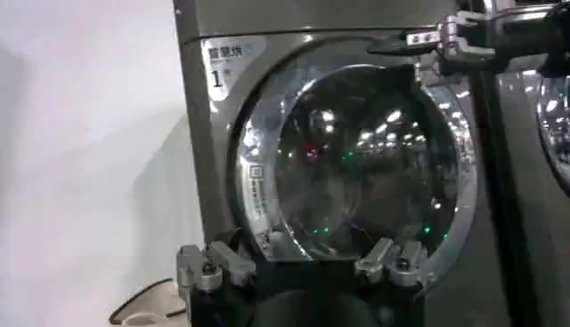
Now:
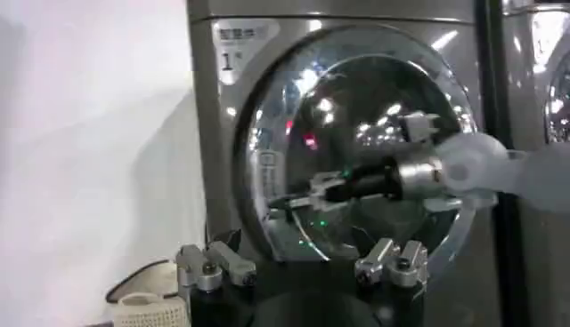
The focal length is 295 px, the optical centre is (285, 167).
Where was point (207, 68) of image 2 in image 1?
[198, 87]
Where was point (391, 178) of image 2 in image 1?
moved
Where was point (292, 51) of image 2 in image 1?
[280, 66]
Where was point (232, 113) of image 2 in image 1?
[224, 128]
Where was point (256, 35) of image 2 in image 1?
[243, 52]
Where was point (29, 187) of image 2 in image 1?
[32, 212]
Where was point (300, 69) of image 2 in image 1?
[289, 82]
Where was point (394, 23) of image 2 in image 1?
[380, 33]
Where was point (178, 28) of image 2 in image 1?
[174, 50]
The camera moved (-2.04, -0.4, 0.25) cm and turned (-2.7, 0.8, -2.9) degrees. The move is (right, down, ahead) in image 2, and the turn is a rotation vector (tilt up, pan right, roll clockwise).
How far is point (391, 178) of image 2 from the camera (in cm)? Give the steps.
In image 1: it moved, so can't triangulate
Estimated depth ~ 43.1 cm
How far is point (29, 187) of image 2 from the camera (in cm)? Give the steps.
In image 1: (32, 212)
Lens distortion: small
With the camera's turn undone = (32, 212) rotated by (2.7, -0.8, 2.9) degrees = (24, 185)
Shift in x = 24 - 29 = -5 px, too small to triangulate
Estimated depth ~ 117.1 cm
